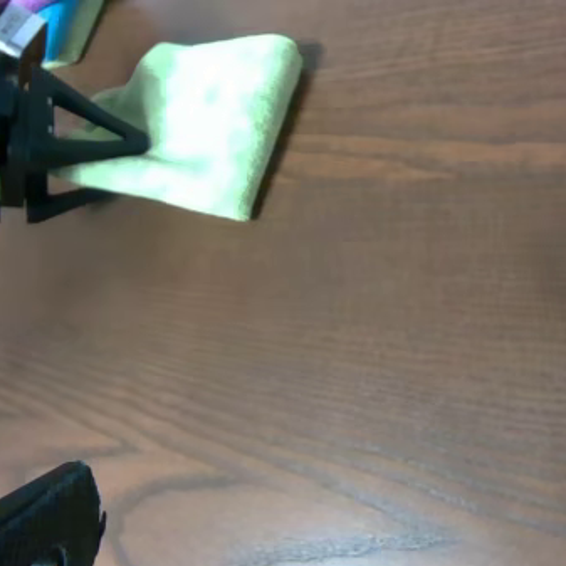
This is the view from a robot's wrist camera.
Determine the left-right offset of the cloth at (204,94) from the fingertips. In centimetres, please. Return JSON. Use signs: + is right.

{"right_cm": -10.0}

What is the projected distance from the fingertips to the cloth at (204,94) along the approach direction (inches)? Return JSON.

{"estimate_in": 12.4}

